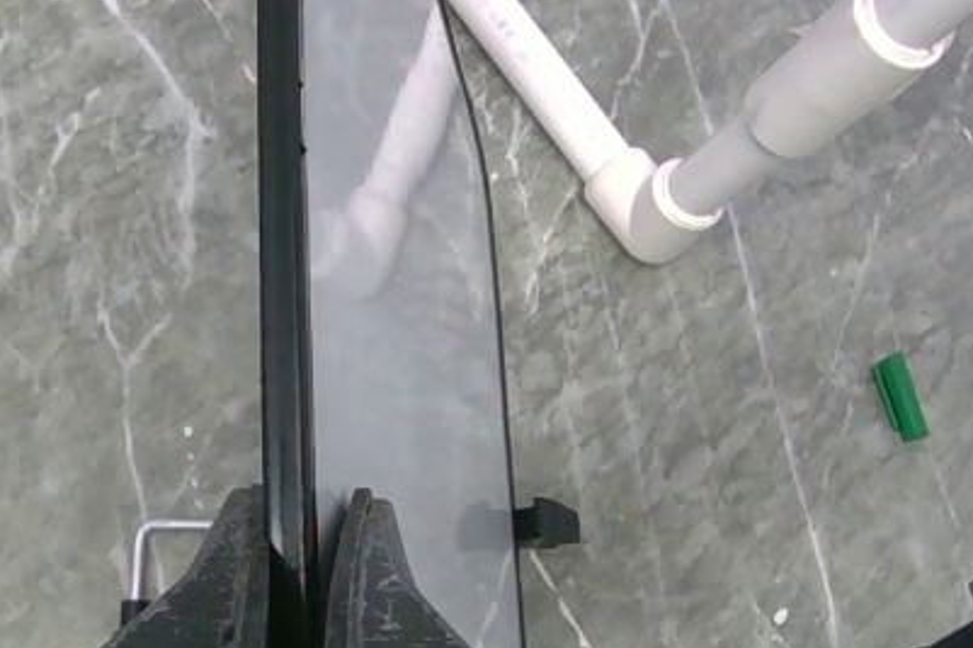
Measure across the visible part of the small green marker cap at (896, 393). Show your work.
Physical size: about 4.2 cm
Edges: (885, 357), (913, 443)
Apparent size = sqrt((913 - 885)^2 + (443 - 357)^2) = 90 px
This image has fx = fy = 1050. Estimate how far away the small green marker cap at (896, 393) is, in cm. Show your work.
Depth = focal length * physical size / apparent size = 1050 * 4.2 / 90 = 49.0 cm
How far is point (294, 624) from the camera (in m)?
0.095
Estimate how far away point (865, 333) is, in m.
0.501
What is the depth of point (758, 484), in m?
0.466
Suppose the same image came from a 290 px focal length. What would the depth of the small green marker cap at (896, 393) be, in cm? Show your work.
Depth = focal length * physical size / apparent size = 290 * 4.2 / 90 = 13.5 cm
